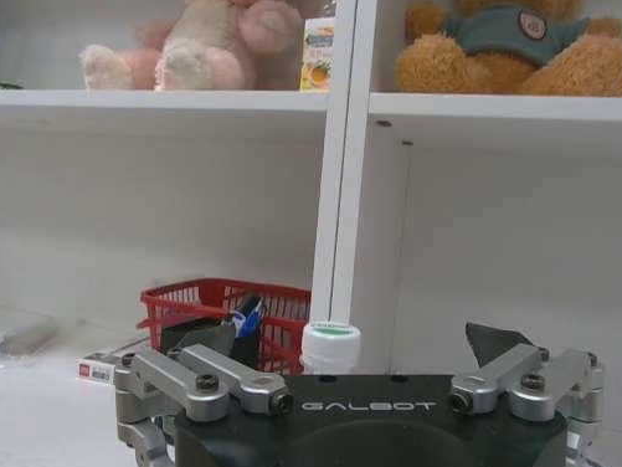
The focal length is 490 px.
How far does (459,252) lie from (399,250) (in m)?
0.080

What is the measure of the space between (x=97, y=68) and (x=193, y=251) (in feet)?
1.007

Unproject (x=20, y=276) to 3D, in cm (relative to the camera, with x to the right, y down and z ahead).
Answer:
(-53.1, 7.8, 90.3)

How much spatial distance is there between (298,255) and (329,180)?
0.928 feet

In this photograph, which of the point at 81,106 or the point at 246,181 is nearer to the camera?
the point at 81,106

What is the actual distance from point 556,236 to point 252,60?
44.4 centimetres

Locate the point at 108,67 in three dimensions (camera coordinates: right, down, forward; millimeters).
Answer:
(-234, -192, 562)

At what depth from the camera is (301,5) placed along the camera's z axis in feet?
2.263

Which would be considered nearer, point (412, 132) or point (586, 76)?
point (586, 76)

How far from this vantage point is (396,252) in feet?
2.067

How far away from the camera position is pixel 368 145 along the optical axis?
0.441 m

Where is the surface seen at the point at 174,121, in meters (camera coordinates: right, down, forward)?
(-0.164, -0.136, 0.586)

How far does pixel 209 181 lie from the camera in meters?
0.756

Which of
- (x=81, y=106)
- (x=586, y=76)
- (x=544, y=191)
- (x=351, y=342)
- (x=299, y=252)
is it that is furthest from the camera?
(x=299, y=252)

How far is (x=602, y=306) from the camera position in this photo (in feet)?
1.892

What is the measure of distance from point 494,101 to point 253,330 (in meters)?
0.311

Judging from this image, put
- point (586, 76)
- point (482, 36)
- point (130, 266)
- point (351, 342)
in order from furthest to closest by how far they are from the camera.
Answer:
1. point (130, 266)
2. point (482, 36)
3. point (586, 76)
4. point (351, 342)

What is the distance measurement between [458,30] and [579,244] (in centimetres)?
29.6

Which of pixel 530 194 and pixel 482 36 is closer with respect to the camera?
pixel 482 36

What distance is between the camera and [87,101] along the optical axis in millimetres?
531

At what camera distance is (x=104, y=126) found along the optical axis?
0.689 m

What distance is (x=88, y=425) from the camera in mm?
503

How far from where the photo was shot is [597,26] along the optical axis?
0.481 metres
